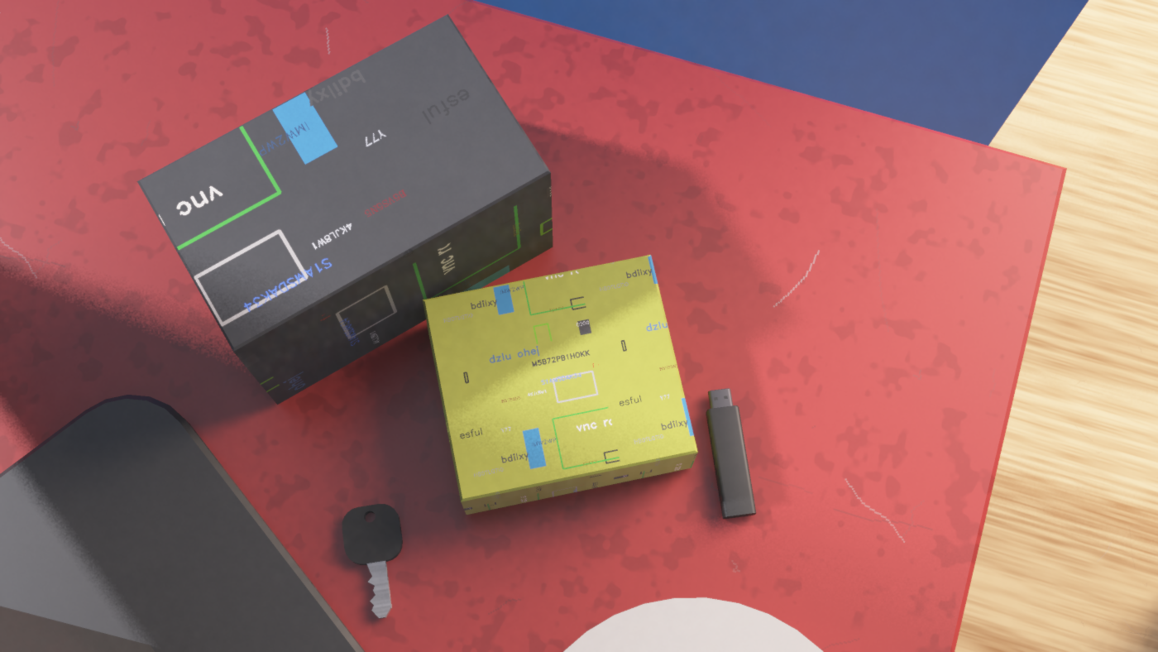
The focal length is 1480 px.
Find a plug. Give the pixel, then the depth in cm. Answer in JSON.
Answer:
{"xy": [729, 456], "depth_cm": 52.7}

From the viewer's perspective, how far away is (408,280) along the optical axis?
1.630ft

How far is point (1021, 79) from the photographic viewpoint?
2.477 feet

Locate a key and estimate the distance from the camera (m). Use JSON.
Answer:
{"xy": [374, 548], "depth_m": 0.519}

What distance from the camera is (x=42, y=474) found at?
0.519m

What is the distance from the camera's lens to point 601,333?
51.4 cm

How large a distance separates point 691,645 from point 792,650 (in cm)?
3.2

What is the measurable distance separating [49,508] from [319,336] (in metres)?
0.116

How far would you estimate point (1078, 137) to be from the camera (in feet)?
4.223

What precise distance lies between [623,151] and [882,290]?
11.1cm

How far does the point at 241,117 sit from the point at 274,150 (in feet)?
0.305

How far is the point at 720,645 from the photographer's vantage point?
1.532 ft

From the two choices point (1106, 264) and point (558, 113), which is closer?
point (558, 113)

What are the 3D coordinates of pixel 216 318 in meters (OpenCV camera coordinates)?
(-0.114, -0.002, 0.467)

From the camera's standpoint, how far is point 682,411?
19.96 inches

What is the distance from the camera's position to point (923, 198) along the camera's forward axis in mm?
561

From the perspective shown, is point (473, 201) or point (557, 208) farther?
point (557, 208)

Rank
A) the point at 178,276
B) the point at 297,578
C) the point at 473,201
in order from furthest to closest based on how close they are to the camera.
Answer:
the point at 178,276
the point at 297,578
the point at 473,201

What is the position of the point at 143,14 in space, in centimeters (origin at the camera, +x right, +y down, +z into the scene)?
(-17.0, -12.2, 58.0)
